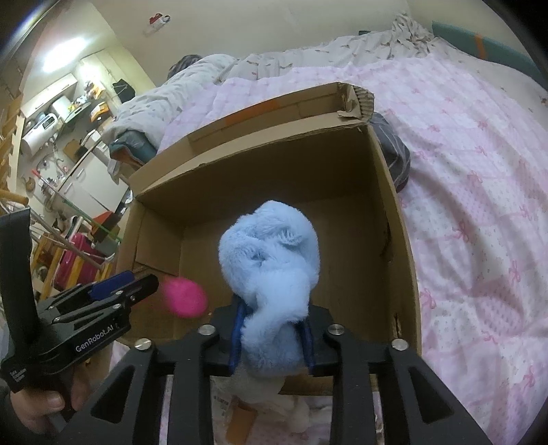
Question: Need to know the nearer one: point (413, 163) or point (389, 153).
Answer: point (389, 153)

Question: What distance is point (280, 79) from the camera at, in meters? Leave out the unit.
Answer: 0.613

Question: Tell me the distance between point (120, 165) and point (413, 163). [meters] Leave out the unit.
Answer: 1.020

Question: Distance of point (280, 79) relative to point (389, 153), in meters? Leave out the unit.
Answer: 0.651

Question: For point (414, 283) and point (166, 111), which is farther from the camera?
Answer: point (166, 111)

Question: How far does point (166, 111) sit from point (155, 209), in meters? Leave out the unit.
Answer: 0.483

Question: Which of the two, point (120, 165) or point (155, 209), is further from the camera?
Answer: point (120, 165)

